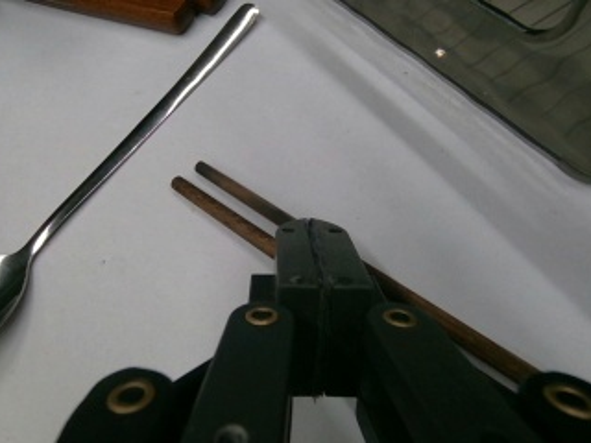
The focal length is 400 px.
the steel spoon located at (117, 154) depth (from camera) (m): 0.14
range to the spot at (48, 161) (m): 0.14
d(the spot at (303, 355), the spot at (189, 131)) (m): 0.10
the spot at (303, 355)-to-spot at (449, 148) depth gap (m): 0.06
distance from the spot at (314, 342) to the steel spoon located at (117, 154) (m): 0.11
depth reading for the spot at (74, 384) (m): 0.11
